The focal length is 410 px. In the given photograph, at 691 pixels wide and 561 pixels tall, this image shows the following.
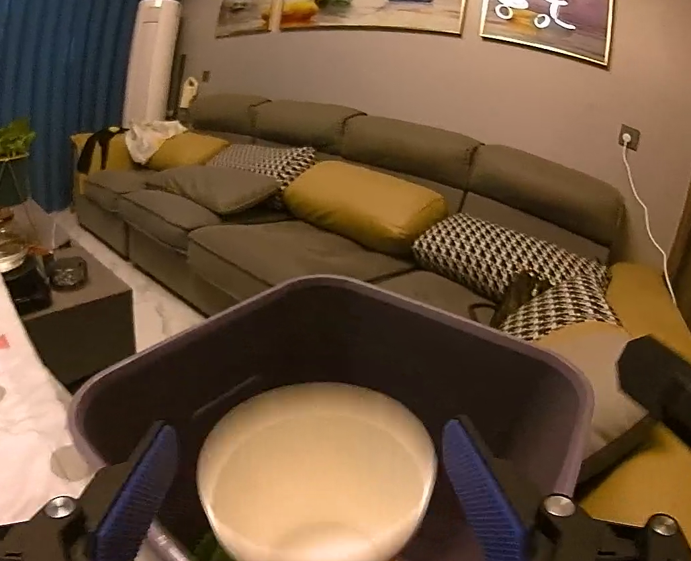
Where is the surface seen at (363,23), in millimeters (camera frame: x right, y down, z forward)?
(123, -1368, 1863)

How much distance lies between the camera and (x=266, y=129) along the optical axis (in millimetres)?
2117

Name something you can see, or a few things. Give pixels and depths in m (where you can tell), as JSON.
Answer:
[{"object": "paper cup", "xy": [315, 496]}, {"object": "grey trash bin", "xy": [571, 401], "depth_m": 0.209}, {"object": "sofa", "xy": [314, 235], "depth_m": 1.546}]

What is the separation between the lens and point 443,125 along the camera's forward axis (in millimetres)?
1761

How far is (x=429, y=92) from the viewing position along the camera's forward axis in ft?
5.79

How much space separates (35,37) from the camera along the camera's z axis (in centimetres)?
185.6

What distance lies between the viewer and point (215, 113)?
7.738 feet

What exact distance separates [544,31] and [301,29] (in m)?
1.37

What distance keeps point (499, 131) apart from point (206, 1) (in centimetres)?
241.2

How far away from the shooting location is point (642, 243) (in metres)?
1.33

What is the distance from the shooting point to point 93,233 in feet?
6.83

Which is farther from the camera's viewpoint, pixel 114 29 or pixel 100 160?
pixel 114 29

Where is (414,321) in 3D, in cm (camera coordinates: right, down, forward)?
(4.8, 2.8, 28.1)

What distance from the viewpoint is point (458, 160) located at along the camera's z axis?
1.57 meters

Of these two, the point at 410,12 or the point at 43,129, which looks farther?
the point at 43,129

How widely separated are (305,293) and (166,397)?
0.13 meters

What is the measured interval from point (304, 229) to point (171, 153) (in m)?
1.11

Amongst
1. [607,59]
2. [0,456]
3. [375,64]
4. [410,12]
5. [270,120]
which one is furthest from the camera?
[270,120]
